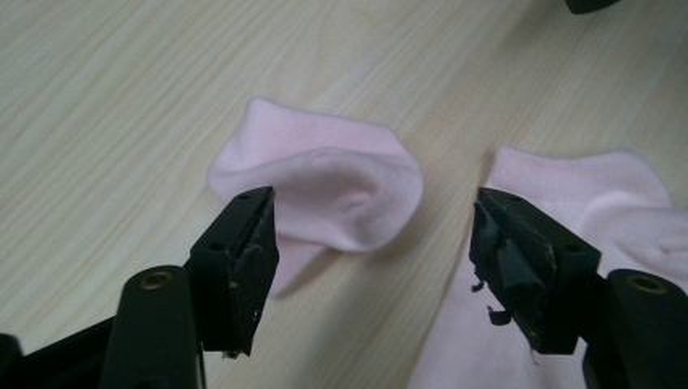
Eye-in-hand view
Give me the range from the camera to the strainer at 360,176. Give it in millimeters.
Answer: no strainer in this image
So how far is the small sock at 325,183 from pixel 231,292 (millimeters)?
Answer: 77
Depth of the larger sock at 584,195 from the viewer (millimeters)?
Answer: 152
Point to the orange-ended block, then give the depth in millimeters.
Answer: no orange-ended block in this image
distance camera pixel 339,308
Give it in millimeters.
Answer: 149
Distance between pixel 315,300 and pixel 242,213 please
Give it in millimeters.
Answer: 77
